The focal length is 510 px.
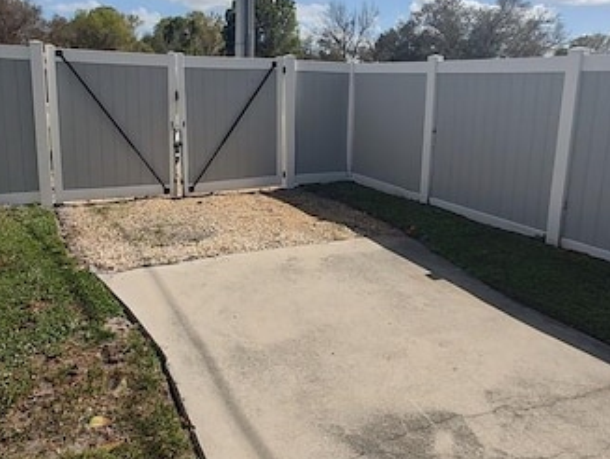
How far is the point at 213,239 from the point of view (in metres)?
5.76

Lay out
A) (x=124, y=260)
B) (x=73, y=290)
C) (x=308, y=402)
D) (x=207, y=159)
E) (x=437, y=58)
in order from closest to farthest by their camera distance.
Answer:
(x=308, y=402)
(x=73, y=290)
(x=124, y=260)
(x=437, y=58)
(x=207, y=159)

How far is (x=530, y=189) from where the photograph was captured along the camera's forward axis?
5834 mm

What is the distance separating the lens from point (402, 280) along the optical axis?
4738 millimetres

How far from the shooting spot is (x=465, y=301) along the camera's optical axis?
431cm

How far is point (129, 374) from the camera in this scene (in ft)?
10.1

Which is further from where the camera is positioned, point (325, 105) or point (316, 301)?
point (325, 105)

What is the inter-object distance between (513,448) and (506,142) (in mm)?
4274

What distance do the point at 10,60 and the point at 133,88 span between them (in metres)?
1.51

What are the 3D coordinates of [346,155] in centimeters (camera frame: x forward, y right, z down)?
(914, 74, -137)

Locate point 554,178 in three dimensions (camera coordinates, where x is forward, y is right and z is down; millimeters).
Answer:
(5493, 2704, -577)

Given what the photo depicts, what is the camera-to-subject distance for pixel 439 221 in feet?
21.5

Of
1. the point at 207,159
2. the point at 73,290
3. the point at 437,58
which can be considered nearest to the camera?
the point at 73,290

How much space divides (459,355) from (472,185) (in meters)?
3.63

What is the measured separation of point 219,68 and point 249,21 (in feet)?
11.2

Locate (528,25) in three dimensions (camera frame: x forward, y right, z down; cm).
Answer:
(3012, 1361, -1252)

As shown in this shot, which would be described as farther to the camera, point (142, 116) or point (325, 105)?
point (325, 105)

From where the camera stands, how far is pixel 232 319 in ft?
12.7

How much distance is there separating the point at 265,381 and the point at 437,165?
15.9ft

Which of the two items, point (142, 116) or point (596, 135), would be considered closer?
point (596, 135)

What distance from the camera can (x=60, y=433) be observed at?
2553 millimetres

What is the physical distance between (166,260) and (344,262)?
1.76 meters

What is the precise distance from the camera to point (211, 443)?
8.37 feet
